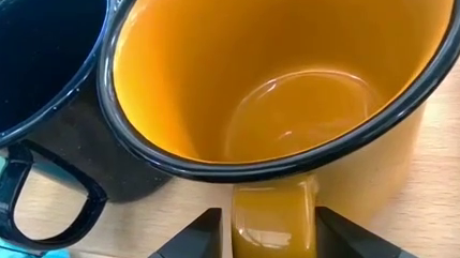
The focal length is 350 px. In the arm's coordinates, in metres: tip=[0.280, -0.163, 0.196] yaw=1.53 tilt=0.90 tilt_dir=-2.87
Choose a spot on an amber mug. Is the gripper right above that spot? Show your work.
Amber mug: at (276, 66)
Spot straight below the gripper: (273, 222)
Gap right in the image ≈ 0.000 m
Gap up in the image ≈ 0.081 m
Image right, in the arm's axes = (cos(yaw), sin(yaw)) = (cos(1.53), sin(1.53)) = (0.041, 0.999)
Image up, in the arm's axes = (-sin(yaw), cos(yaw)) = (-0.999, 0.041)
Move = gap right × image right + gap up × image up = 0.000 × (0.041, 0.999) + 0.081 × (-0.999, 0.041) = (-0.081, 0.003) m
Target = tip + move = (0.280, -0.163) + (-0.081, 0.003) = (0.199, -0.160) m
Distance to move = √((-0.081)² + 0.003²) = 0.081 m
Lined up (within 0.02 m)? 0.081 ≥ 0.02, so no
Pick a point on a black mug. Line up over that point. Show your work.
Black mug: at (13, 106)
Spot straight below the gripper: (273, 222)
Gap right in the image ≈ -0.144 m
Gap up in the image ≈ 0.082 m
Image right, in the arm's axes = (cos(yaw), sin(yaw)) = (cos(1.53), sin(1.53)) = (0.041, 0.999)
Image up, in the arm's axes = (-sin(yaw), cos(yaw)) = (-0.999, 0.041)
Move = gap right × image right + gap up × image up = -0.144 × (0.041, 0.999) + 0.082 × (-0.999, 0.041) = (-0.088, -0.140) m
Target = tip + move = (0.280, -0.163) + (-0.088, -0.140) = (0.192, -0.303) m
Distance to move = √((-0.088)² + (-0.140)²) = 0.165 m
Lined up before moving (within 0.02 m)? 0.165 ≥ 0.02, so no
